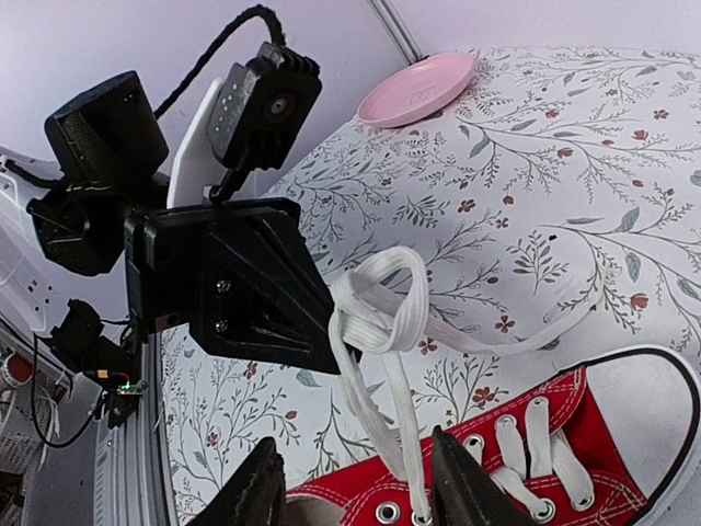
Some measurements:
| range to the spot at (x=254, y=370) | 0.33 meters |
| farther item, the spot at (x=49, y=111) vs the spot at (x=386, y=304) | the spot at (x=49, y=111) |
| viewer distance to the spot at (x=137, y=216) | 0.15 meters |
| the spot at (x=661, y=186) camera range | 0.20 meters |
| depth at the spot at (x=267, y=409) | 0.29 meters |
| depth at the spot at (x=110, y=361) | 0.45 meters |
